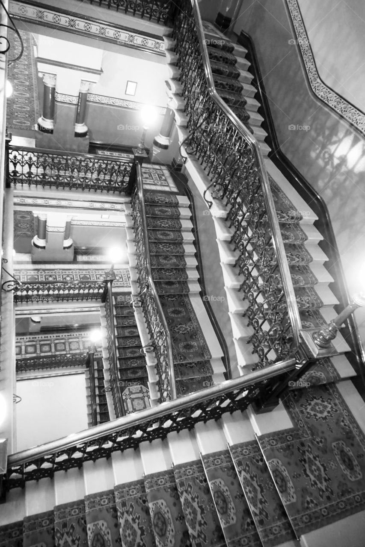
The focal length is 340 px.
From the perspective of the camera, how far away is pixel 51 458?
8.65ft

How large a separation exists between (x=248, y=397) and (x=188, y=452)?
70 centimetres

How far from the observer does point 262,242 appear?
3.61m

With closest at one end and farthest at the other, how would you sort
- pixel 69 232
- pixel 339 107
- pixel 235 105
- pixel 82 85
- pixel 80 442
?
pixel 80 442, pixel 339 107, pixel 235 105, pixel 82 85, pixel 69 232

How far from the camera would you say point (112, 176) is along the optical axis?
649 centimetres

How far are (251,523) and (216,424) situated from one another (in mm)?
767

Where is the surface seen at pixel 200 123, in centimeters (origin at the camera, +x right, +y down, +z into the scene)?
(24, -201, 454)

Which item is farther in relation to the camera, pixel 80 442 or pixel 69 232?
pixel 69 232

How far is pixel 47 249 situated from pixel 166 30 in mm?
6571

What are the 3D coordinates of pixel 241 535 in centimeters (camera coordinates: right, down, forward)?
(45, 199, 257)

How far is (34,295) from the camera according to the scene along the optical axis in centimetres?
729

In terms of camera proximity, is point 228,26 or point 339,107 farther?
point 228,26

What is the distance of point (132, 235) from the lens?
6.32 m

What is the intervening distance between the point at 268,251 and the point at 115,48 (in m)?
4.48

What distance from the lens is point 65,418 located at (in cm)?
868

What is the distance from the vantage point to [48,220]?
356 inches

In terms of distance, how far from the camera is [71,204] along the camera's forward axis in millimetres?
7535

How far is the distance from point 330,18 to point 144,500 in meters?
5.52

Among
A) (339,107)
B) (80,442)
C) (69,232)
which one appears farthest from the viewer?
(69,232)

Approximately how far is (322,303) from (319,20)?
356cm

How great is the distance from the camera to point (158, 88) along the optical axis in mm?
8102

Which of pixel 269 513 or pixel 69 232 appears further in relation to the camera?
pixel 69 232

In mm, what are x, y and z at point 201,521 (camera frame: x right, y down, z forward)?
(145, 1914, 2613)
